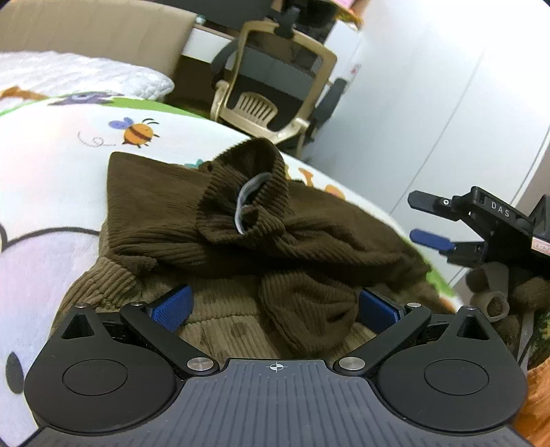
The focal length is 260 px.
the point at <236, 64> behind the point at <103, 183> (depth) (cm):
85.7
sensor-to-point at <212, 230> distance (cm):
14.3
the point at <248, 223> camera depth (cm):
14.8
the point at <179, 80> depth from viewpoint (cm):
125.2
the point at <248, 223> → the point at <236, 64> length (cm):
121.0
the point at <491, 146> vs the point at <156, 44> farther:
point at <156, 44>
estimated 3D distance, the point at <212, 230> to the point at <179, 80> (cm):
149.6
